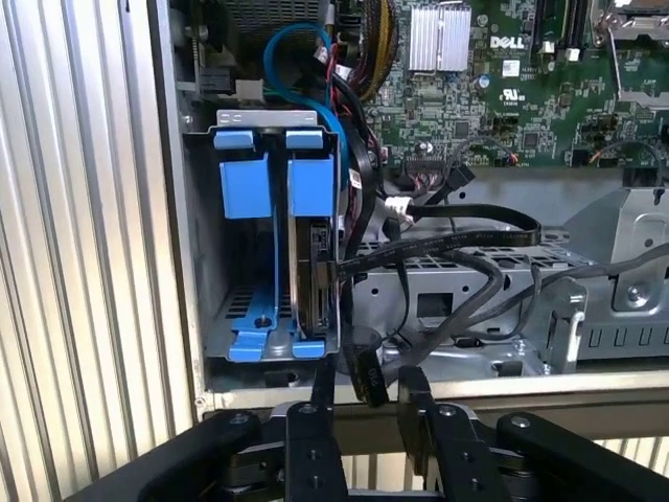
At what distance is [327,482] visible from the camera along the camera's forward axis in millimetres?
78

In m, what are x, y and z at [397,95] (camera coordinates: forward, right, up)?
(0.310, 0.047, 0.120)

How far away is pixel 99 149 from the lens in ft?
1.056

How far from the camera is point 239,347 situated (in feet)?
0.671

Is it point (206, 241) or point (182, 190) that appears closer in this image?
point (182, 190)

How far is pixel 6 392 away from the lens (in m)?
0.367

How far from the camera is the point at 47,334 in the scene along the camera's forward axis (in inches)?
14.01

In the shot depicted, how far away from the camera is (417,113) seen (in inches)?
12.39

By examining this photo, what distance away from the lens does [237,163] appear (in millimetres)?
184

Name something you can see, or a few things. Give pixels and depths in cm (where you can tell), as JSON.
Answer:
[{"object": "black plug", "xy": [364, 374], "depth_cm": 16.3}, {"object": "blue cable", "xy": [269, 60]}, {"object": "disk", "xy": [313, 263], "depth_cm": 20.5}, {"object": "green board", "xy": [502, 84], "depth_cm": 31.3}, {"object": "cage", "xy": [491, 302], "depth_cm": 26.6}]

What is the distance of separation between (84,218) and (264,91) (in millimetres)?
204

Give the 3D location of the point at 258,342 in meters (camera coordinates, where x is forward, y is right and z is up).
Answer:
(0.218, -0.040, -0.046)

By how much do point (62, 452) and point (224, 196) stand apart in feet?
1.171

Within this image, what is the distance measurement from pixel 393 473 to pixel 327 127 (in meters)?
0.353

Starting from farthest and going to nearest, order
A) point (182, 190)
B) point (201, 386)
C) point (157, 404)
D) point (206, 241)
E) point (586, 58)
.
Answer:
1. point (157, 404)
2. point (586, 58)
3. point (206, 241)
4. point (201, 386)
5. point (182, 190)

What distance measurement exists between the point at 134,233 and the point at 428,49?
271mm

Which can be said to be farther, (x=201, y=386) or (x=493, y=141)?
(x=493, y=141)

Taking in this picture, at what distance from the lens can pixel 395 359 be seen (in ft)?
0.778
